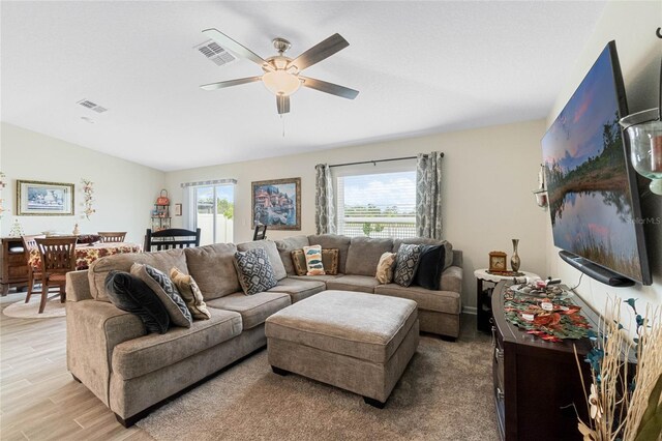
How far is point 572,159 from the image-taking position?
1.62 meters

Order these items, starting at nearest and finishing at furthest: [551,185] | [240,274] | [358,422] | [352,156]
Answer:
[358,422] < [551,185] < [240,274] < [352,156]

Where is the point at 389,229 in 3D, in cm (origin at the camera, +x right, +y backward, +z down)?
(89, -445, 13)

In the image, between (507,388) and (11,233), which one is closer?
(507,388)

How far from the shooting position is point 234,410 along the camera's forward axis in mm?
1865

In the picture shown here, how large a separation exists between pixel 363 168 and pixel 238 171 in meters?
2.81

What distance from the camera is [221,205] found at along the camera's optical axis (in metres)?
6.40

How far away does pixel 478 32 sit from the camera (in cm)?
207

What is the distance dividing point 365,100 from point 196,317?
2708 millimetres

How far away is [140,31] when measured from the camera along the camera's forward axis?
97.4 inches

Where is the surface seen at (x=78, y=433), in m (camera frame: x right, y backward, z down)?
(-1.46, -1.68, 1.23)

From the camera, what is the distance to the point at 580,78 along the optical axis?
2.10 metres

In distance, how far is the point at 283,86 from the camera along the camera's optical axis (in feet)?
7.19

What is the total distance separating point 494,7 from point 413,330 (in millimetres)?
2390

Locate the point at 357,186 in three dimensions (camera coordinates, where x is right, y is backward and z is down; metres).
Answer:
(0.43, -4.71, -0.54)

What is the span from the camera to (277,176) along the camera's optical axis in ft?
18.1

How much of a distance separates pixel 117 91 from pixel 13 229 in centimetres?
354

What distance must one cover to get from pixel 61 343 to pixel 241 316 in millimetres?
2038

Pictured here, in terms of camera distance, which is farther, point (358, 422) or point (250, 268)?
point (250, 268)

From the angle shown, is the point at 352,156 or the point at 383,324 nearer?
the point at 383,324

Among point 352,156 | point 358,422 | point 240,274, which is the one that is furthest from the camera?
point 352,156

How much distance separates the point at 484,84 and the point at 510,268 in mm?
2157

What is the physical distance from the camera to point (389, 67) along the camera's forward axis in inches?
103
